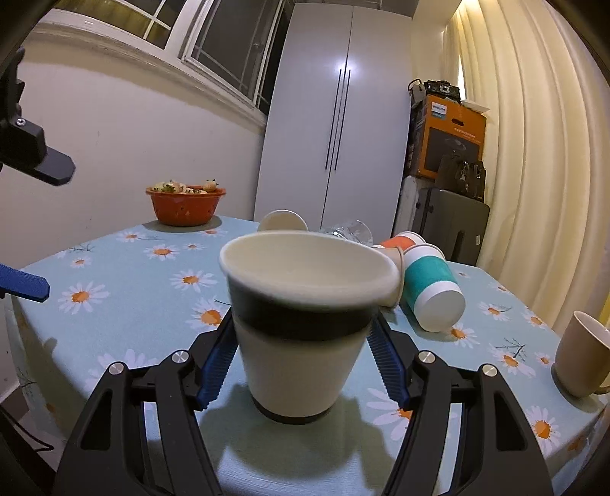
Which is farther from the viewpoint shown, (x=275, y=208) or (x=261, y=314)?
(x=275, y=208)

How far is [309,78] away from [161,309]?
177.2cm

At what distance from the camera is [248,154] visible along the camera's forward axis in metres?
1.448

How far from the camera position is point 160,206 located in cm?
39.5

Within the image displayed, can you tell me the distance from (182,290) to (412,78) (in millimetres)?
1894

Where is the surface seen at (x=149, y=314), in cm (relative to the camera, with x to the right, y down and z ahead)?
(-13.3, 5.3, 16.8)

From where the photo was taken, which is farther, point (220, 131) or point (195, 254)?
point (220, 131)

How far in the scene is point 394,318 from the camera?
0.752ft

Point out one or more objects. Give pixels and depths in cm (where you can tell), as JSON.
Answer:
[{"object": "black band", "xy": [301, 328]}, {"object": "beige mug", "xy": [580, 355]}, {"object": "blue daisy cloth", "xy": [126, 282], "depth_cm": 20.2}, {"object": "orange bowl", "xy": [186, 204], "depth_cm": 40.2}]

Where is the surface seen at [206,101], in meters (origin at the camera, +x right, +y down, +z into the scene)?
(-0.429, -0.685, 0.826)

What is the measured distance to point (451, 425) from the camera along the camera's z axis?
0.097m

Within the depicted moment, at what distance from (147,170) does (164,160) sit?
9.9cm

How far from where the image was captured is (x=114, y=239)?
1.016 feet

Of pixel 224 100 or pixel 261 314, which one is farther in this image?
pixel 224 100

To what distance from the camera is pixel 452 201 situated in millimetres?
970

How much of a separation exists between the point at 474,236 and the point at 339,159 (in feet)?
3.263

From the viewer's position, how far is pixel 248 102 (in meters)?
1.195

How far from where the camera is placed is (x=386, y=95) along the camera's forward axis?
1.298 m
